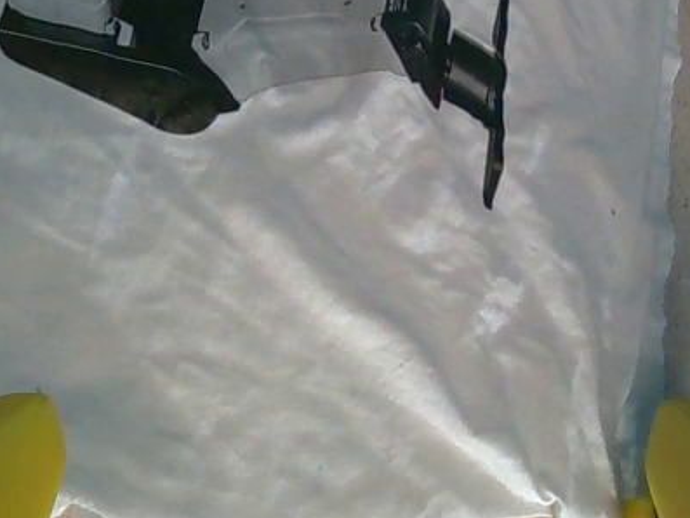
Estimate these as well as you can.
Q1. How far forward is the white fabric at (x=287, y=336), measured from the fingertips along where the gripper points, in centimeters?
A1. The forward offset of the white fabric from the gripper's fingertips along the gripper's axis is 13.1 centimeters.

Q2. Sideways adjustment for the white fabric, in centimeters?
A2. To line the gripper up with the white fabric, it needs to move 2.5 centimeters left.

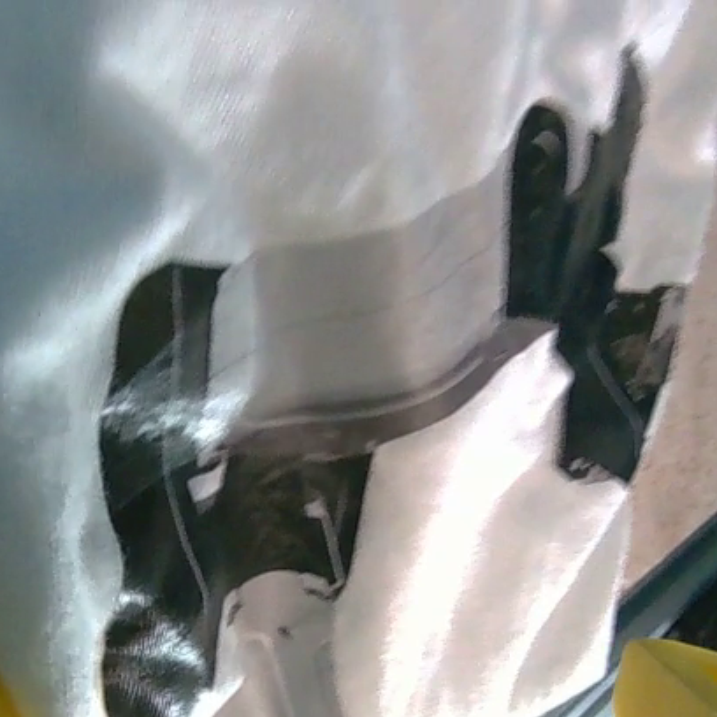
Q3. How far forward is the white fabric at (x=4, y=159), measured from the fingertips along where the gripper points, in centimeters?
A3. The forward offset of the white fabric at (x=4, y=159) from the gripper's fingertips along the gripper's axis is 1.5 centimeters.

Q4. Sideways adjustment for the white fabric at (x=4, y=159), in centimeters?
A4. To line the gripper up with the white fabric at (x=4, y=159), it needs to move 4.0 centimeters left.

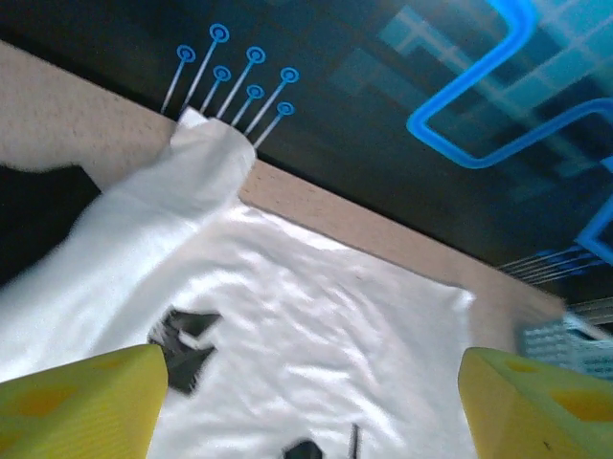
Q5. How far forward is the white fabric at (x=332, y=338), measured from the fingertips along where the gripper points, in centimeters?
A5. The forward offset of the white fabric from the gripper's fingertips along the gripper's axis is 25.6 centimeters.

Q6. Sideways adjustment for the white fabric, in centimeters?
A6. To line the gripper up with the white fabric, it needs to move 2.4 centimeters right.

